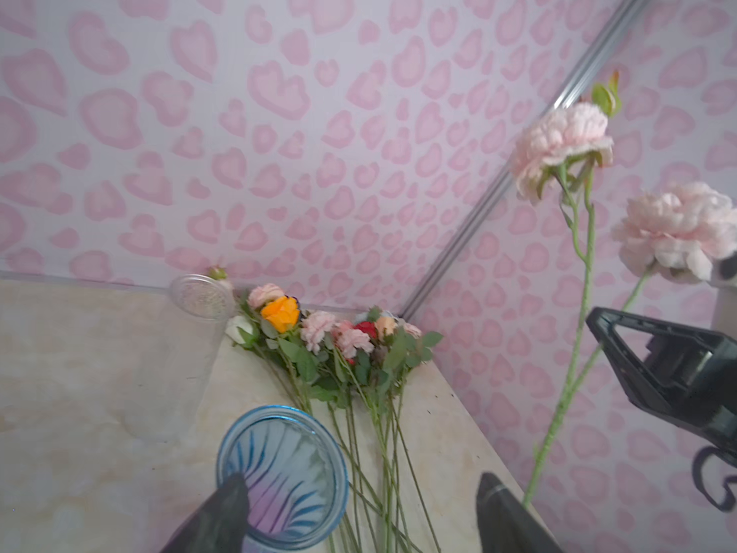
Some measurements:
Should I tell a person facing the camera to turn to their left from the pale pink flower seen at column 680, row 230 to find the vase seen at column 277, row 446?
no
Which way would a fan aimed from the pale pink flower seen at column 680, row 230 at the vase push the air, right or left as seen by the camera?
left
